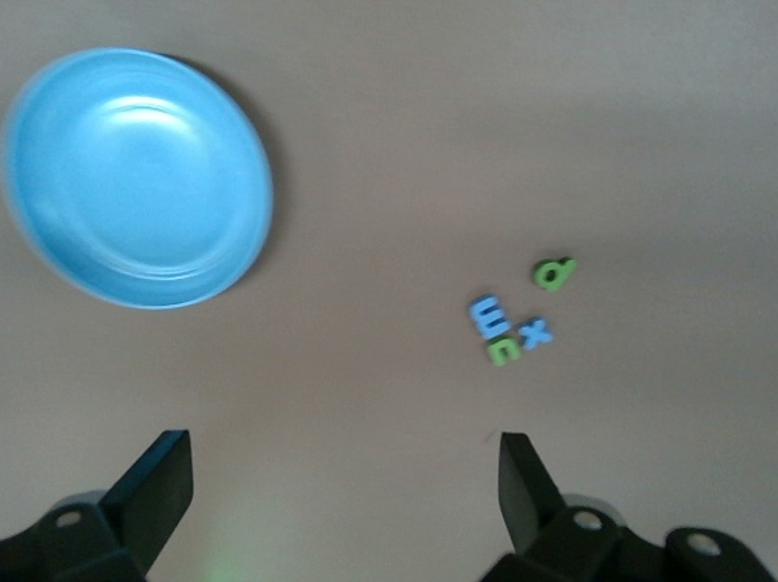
TCP to the blue plate at pixel (138, 178), side/vertical/depth components? Answer: Left: 0.180 m, up: 0.108 m, forward: 0.259 m.
